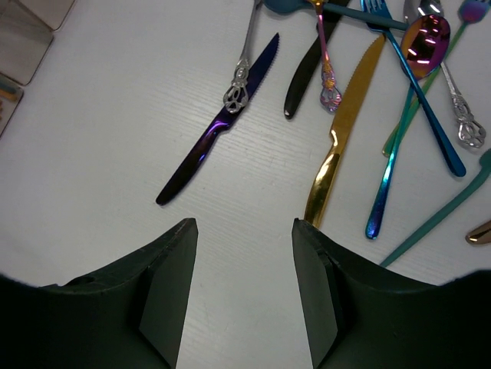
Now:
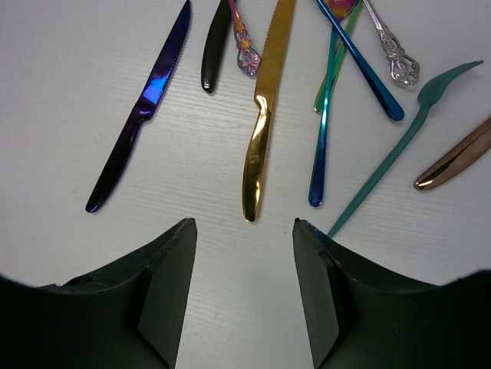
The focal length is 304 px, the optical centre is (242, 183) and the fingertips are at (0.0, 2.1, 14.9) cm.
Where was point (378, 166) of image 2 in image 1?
[434, 214]
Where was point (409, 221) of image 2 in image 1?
[457, 269]
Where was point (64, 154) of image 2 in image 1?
[144, 147]
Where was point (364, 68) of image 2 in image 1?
[433, 125]
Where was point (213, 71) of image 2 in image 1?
[295, 100]
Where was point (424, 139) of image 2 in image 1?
[481, 198]
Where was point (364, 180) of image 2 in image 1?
[419, 224]
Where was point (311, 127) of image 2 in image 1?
[377, 167]
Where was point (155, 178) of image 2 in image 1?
[224, 184]
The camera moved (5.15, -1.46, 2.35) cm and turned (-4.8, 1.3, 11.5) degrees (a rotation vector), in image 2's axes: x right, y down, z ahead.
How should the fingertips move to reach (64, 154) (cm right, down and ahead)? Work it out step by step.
Match in image 1: (144, 147)
Lens distortion: small
Corrected for the turn = (144, 147) rotated by (4.8, -1.3, -11.5) degrees = (127, 142)
Parallax in x = 127 - 64 = 63 px
Pixels from centre = 127 - 242 = -115 px
Depth = (focal length * move right - pixels from centre * move ahead) / parallax = (304 * 5.15 - (-115) * 2.35) / 63 = (1565.6 - (-270.25)) / 63 = 1835.85 / 63 = 29.1 cm
Right of the camera: about -17.2 cm
Down from the camera: about -2.8 cm
From the fingertips = (right, down, depth) - fingertips = (-17.2, -2.8, 29.1) - (0.0, 2.1, 14.9) = (-17.2, -4.9, 14.2) cm
Between the fingers? no
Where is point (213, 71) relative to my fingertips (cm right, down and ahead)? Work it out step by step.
Match in image 1: (295, 100)
Lens distortion: small
Corrected for the turn = (295, 100) rotated by (4.8, -1.3, -11.5) degrees = (269, 64)
Parallax in x = 269 - 213 = 56 px
Pixels from centre = 269 - 242 = 27 px
Depth = (focal length * move right - pixels from centre * move ahead) / parallax = (304 * 5.15 - 27 * 2.35) / 56 = (1565.6 - 63.45) / 56 = 1502.15 / 56 = 26.8 cm
Right of the camera = (x - centre x) * depth / focal length = (213 - 242) * 26.8 / 304 = -2.6 cm
Down from the camera = (y - centre y) * depth / focal length = (71 - 183) * 26.8 / 304 = -9.9 cm
From the fingertips = (right, down, depth) - fingertips = (-2.6, -9.9, 26.8) - (0.0, 2.1, 14.9) = (-2.6, -12.0, 11.9) cm
Between the fingers? no
